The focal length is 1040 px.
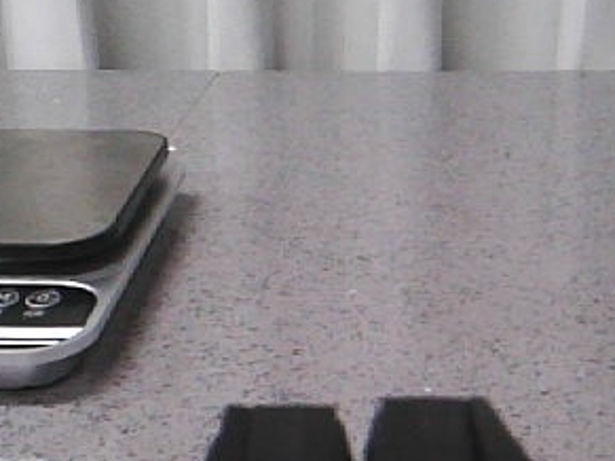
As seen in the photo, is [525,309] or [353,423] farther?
[525,309]

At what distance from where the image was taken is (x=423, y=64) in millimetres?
784

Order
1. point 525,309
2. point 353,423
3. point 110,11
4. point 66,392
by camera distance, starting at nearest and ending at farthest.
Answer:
point 353,423 < point 66,392 < point 525,309 < point 110,11

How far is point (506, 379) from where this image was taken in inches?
13.78

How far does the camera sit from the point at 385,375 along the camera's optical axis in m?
0.355

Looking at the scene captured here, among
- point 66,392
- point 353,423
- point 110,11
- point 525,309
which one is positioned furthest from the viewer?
point 110,11

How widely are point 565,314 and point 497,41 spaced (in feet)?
1.417

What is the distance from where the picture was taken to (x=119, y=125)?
65.4 centimetres

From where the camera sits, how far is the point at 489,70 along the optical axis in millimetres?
788

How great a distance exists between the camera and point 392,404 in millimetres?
124

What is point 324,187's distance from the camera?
53.8 centimetres

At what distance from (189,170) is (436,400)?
1.498ft

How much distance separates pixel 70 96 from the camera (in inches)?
28.58

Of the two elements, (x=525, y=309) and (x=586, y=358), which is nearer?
(x=586, y=358)

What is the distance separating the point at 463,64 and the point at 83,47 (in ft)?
0.956

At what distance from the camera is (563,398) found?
0.338 metres

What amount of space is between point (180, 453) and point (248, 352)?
63 millimetres

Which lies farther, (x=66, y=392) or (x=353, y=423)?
(x=66, y=392)

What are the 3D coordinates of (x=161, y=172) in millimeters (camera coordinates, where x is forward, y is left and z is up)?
(489, 68, 27)

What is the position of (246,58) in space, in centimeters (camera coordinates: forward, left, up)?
(79.3, 4.7, 13.2)

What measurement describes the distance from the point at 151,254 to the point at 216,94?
0.947ft

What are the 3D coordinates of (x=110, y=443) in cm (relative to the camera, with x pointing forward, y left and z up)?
(32.1, 6.0, -6.4)

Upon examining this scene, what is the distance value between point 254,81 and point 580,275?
0.392 metres
